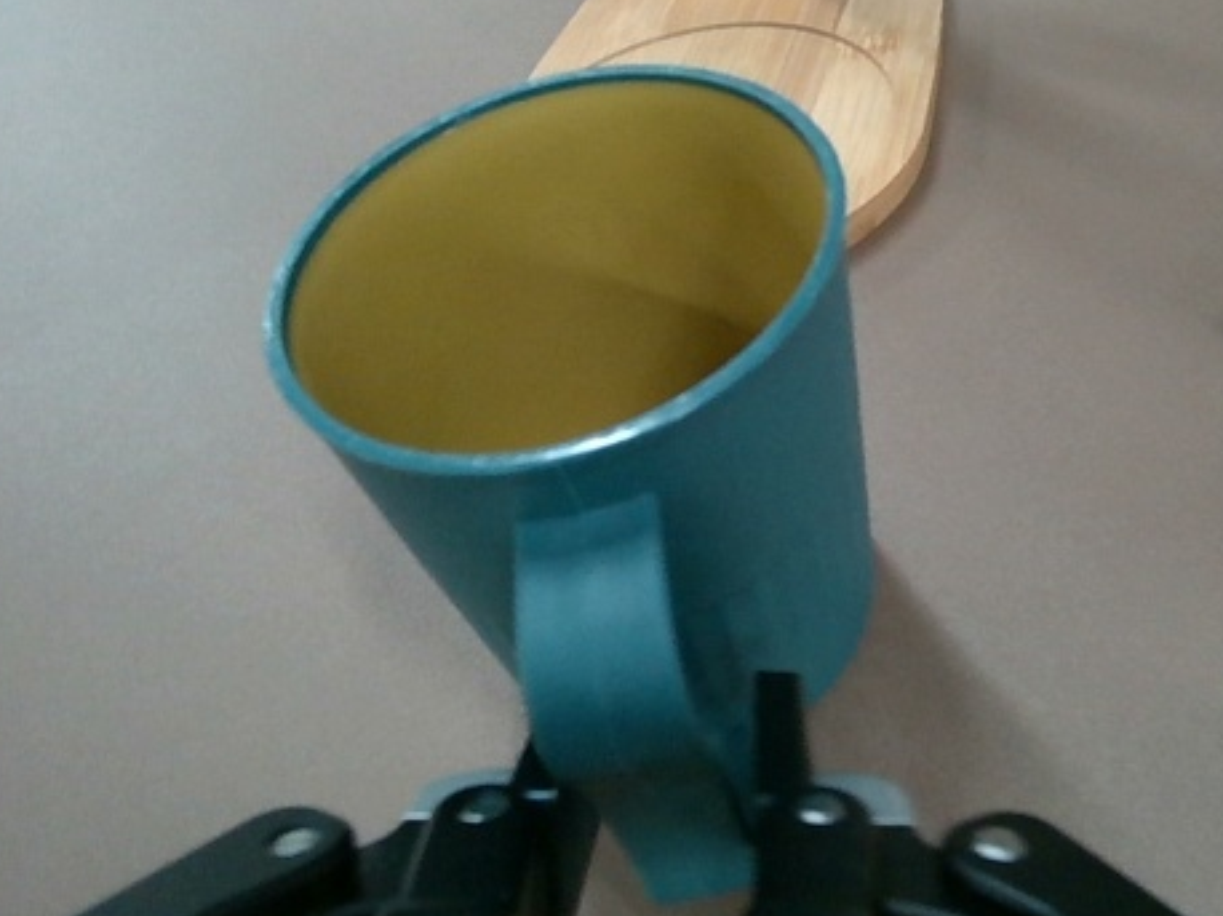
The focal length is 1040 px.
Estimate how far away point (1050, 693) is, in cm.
18.7
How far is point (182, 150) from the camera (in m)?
0.38
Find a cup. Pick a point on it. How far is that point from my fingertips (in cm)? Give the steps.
Where the fingertips would meet: pixel (672, 771), depth ≈ 16.4 cm
Cup: pixel (559, 327), depth ≈ 19.1 cm
Ahead = object depth - fingertip depth = 19.1 - 16.4 = 2.7 cm
Right of the fingertips ≈ -2.2 cm
Down from the fingertips ≈ -7.2 cm
Distance = √(ahead² + right² + down²) = √(2.7² + (-2.2)² + (-7.2)²) = 8.0 cm
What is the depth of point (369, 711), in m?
0.21
